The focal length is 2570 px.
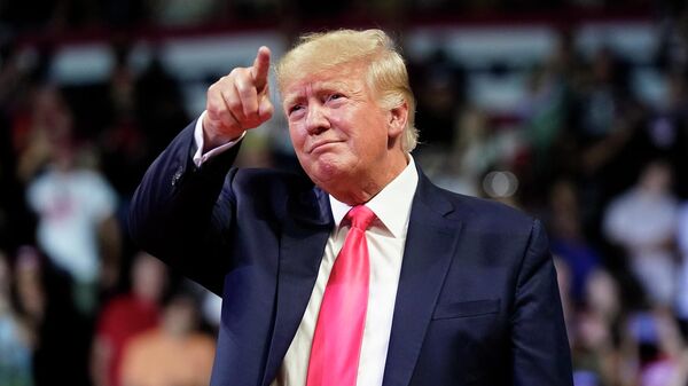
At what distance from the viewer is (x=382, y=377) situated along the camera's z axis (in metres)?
4.98

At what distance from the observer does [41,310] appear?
1405 centimetres

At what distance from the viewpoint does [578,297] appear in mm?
14031

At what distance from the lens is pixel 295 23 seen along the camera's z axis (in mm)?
19969

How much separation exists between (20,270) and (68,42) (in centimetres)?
732

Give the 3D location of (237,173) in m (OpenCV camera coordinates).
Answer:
(-0.22, -0.04, 5.35)

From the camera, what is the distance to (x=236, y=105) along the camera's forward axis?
465 centimetres

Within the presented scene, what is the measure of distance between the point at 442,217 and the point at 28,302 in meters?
8.95

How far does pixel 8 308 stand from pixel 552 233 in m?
3.30

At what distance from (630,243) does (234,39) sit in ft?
21.3

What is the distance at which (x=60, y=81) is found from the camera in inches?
816

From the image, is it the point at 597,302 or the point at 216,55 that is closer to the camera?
the point at 597,302

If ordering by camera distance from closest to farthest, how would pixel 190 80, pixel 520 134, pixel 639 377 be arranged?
pixel 639 377, pixel 520 134, pixel 190 80

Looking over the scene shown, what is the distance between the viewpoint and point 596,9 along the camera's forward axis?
19391 millimetres

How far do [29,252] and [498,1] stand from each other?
6.55 meters

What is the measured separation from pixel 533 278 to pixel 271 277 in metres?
0.52

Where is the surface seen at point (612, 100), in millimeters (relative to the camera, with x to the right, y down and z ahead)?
(1774, -613, 16937)

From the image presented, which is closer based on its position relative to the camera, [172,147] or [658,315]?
[172,147]

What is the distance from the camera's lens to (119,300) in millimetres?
14094

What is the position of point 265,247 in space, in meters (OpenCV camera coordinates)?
(-0.16, 0.11, 5.16)

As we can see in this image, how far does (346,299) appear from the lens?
5.07 meters

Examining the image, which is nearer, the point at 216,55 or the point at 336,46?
the point at 336,46

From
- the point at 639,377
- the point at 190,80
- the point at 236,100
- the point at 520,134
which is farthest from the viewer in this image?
the point at 190,80
